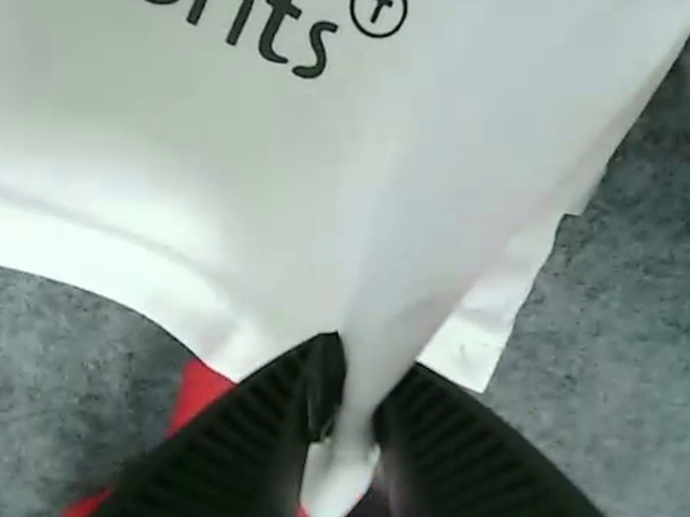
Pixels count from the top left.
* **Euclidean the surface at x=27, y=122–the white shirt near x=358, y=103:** 77 millimetres
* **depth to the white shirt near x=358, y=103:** 162 millimetres
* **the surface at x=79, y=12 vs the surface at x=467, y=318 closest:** The surface at x=79, y=12
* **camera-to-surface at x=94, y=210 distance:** 169 millimetres
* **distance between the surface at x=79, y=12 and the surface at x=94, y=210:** 46 millimetres
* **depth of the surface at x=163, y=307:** 177 millimetres
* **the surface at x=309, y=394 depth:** 132 millimetres
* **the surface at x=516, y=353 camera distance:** 189 millimetres
